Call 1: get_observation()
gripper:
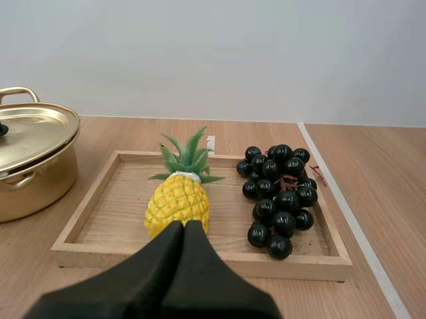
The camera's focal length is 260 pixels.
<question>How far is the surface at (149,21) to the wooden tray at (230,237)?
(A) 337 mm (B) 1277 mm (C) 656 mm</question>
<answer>A</answer>
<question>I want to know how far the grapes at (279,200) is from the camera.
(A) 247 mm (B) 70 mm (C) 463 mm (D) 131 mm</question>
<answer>A</answer>
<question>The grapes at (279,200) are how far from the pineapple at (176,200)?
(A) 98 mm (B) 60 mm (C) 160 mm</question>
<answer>A</answer>
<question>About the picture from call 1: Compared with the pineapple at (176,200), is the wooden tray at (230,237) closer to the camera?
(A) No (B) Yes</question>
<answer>A</answer>
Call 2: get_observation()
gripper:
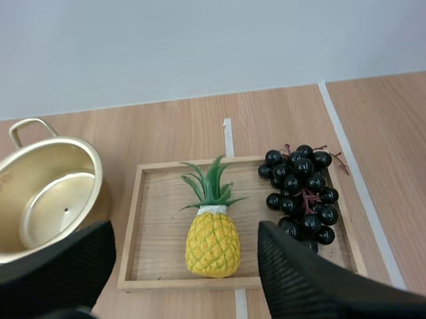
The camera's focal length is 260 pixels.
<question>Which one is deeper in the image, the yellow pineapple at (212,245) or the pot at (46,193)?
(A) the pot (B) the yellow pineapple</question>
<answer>A</answer>
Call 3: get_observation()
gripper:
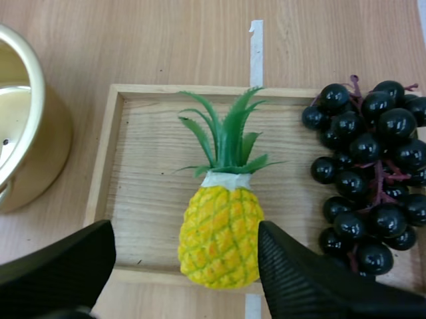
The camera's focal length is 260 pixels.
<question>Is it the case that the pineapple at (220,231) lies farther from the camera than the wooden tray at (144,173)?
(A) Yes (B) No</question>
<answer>B</answer>
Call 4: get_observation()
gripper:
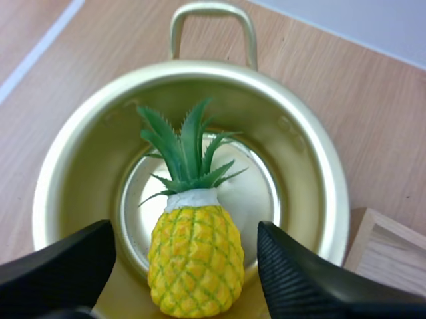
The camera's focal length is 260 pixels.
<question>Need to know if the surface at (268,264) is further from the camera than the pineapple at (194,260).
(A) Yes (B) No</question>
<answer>B</answer>
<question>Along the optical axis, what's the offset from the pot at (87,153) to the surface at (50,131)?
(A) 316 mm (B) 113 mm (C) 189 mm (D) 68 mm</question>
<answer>D</answer>
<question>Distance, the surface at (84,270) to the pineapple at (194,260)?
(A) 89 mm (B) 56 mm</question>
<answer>B</answer>
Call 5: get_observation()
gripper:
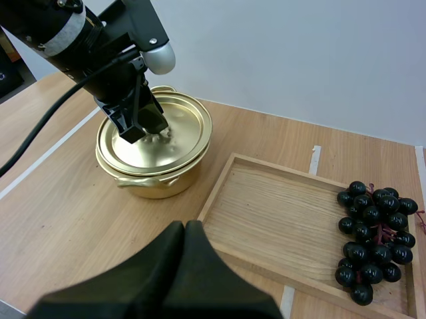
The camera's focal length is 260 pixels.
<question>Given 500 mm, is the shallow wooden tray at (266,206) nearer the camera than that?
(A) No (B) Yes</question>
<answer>B</answer>
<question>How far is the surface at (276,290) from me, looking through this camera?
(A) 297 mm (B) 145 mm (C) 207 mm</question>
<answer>A</answer>
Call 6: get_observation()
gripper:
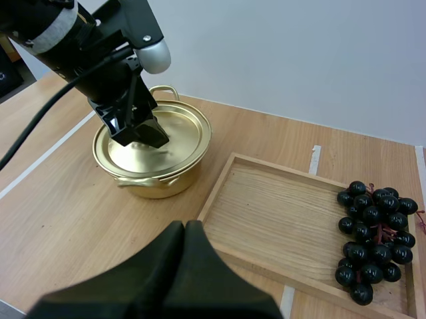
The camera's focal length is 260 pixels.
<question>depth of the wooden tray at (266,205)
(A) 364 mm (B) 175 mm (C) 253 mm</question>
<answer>A</answer>
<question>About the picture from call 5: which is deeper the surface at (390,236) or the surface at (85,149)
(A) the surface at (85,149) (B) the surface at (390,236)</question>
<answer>A</answer>
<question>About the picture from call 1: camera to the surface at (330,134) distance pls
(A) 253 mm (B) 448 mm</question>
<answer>B</answer>
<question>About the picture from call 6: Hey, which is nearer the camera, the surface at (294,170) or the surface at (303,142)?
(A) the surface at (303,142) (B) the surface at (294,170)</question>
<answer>B</answer>
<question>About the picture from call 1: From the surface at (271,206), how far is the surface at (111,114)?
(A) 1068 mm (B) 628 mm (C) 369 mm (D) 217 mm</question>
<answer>C</answer>
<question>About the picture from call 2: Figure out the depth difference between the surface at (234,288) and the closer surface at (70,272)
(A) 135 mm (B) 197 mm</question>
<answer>B</answer>
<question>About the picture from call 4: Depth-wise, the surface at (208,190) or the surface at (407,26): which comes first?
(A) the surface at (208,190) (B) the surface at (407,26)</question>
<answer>A</answer>
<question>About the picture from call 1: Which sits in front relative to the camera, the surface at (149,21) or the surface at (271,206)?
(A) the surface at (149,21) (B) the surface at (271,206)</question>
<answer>B</answer>
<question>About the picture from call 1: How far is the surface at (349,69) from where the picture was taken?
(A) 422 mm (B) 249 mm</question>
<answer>A</answer>
